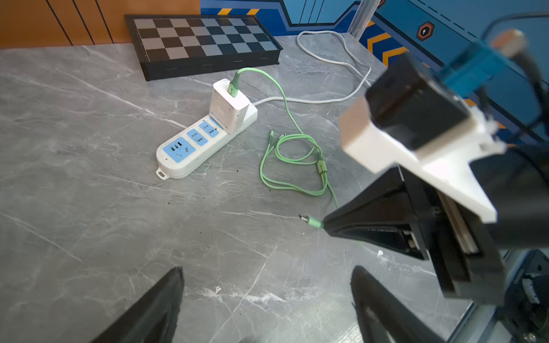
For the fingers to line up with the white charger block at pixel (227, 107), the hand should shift sixty-one millimetres left.
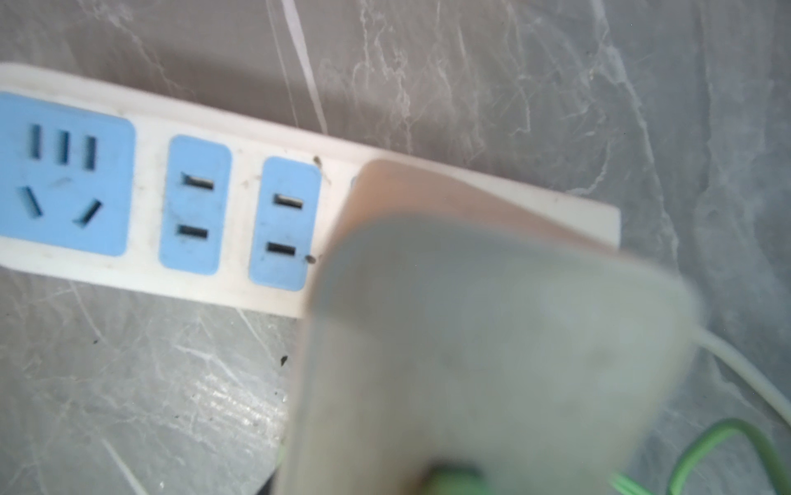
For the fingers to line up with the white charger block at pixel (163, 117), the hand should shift sixty-seven millimetres left.
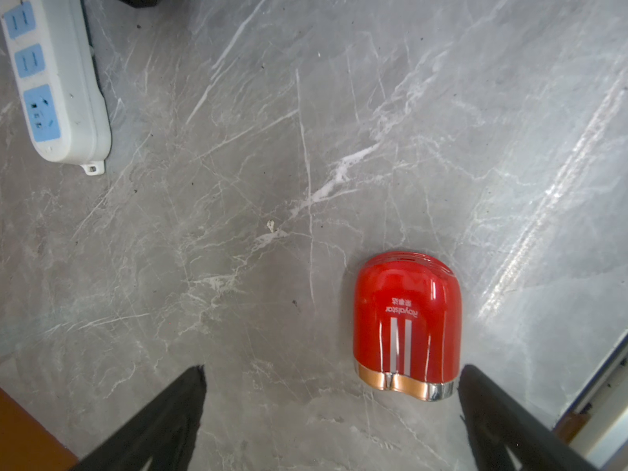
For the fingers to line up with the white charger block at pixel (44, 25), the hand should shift one hundred ninety millimetres left.
